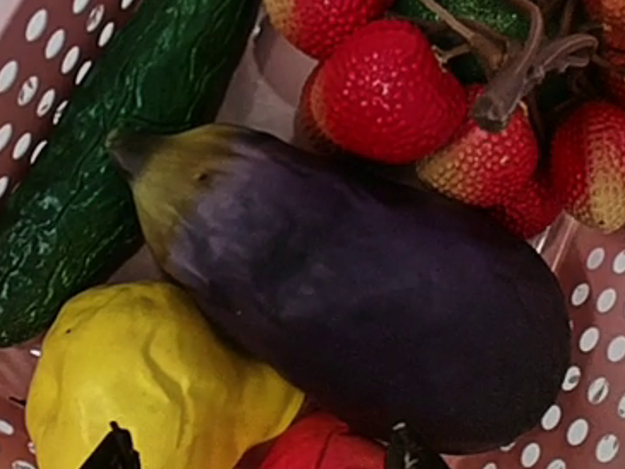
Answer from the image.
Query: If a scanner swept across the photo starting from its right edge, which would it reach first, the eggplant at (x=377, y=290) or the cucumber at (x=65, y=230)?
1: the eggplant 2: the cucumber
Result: 1
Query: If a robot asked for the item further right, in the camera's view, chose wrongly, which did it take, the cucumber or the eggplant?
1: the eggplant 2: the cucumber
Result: 2
